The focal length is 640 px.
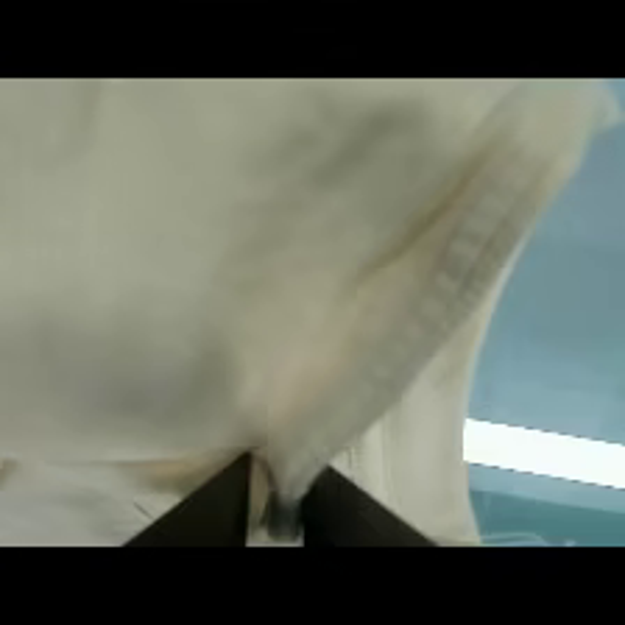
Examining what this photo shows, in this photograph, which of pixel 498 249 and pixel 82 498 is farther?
pixel 82 498

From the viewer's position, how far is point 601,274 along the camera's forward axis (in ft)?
0.529

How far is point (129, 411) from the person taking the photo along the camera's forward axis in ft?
0.641

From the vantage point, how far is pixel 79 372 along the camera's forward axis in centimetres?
18.8

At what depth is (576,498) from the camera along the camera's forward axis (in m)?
0.209

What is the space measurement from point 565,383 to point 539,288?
3.3cm

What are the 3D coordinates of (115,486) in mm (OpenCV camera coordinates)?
(-51, 46, 209)

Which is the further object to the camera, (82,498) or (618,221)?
(82,498)

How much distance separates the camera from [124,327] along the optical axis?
18.0 centimetres

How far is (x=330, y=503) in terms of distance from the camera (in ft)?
0.504

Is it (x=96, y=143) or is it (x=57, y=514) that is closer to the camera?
(x=96, y=143)

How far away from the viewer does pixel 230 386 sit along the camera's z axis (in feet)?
0.621

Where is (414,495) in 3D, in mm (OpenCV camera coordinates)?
(46, 47, 204)

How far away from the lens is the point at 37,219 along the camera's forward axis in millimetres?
163

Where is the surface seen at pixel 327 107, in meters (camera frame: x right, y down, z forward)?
(0.013, -0.055, 0.146)

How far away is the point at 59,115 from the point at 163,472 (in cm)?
11.1

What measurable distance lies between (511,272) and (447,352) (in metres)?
0.028

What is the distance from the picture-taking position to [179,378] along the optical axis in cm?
18.9

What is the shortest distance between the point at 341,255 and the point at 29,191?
8.1 centimetres

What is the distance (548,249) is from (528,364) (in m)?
0.035

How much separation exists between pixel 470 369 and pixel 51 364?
12.1cm
